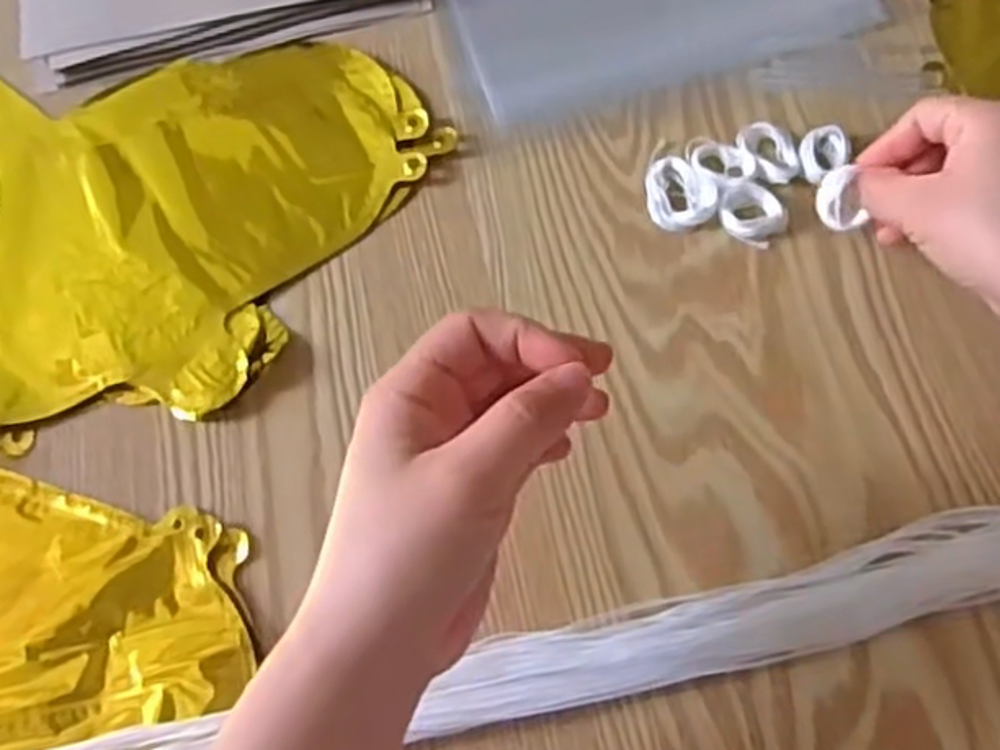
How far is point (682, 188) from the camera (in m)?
0.47
